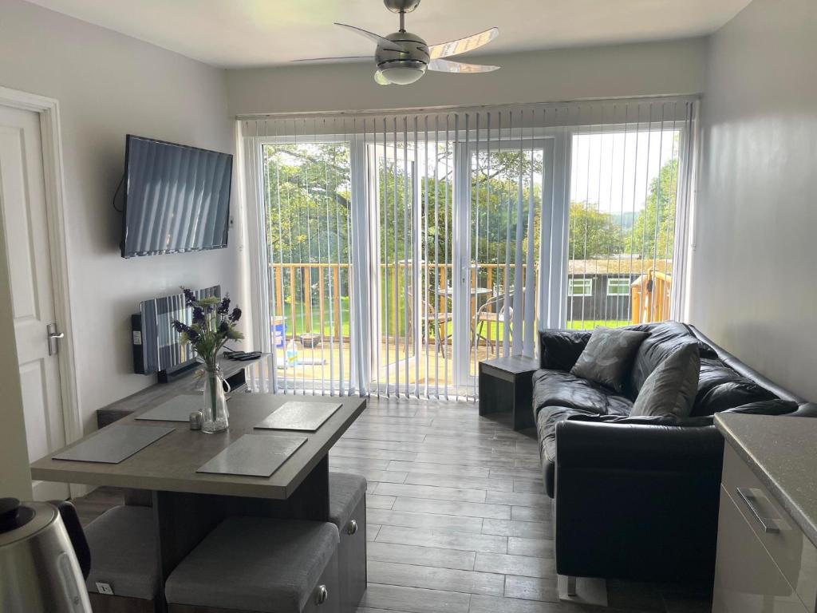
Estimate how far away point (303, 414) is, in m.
2.37
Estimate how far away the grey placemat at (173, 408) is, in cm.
248.2
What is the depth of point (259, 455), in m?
1.95
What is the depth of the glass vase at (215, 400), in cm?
221.7
